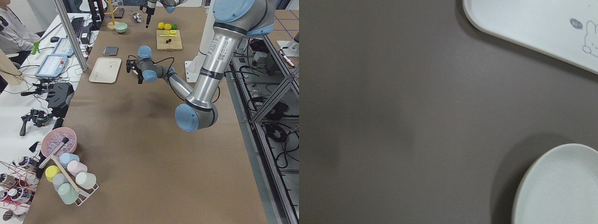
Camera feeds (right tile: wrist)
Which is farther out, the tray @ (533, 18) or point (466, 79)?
tray @ (533, 18)

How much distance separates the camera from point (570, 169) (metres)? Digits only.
0.325

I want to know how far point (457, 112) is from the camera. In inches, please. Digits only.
11.2

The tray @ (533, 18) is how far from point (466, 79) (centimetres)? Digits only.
15.4

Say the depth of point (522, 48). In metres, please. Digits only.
0.327

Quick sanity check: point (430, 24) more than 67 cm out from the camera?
No.

